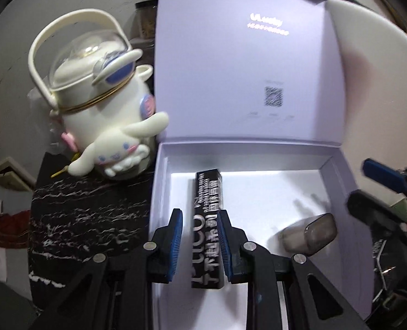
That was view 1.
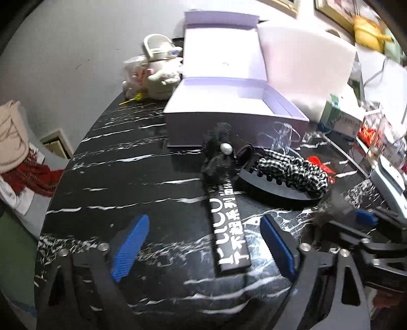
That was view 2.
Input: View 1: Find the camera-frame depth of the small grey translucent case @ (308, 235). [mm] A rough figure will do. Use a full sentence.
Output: The small grey translucent case @ (308, 235) is at a depth of 120mm.
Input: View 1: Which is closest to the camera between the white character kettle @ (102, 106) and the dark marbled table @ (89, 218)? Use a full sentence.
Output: Of the white character kettle @ (102, 106) and the dark marbled table @ (89, 218), the shallower in depth is the white character kettle.
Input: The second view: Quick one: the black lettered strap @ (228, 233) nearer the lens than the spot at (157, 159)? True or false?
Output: true
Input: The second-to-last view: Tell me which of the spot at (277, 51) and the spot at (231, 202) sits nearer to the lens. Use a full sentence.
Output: In the depth comparison of the spot at (277, 51) and the spot at (231, 202), the closer one is the spot at (277, 51).
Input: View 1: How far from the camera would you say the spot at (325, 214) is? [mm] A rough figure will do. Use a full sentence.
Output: The spot at (325, 214) appears at a camera distance of 129mm.
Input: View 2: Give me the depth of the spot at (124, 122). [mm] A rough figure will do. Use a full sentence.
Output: The z-distance from the camera to the spot at (124, 122) is 308mm.
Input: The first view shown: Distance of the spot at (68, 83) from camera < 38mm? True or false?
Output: false
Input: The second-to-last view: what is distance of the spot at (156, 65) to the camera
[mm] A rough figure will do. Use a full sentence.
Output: Measured from the camera, the spot at (156, 65) is 131mm away.
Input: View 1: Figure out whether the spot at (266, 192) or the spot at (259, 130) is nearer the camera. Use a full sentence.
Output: In the depth comparison of the spot at (259, 130) and the spot at (266, 192), the closer one is the spot at (259, 130).
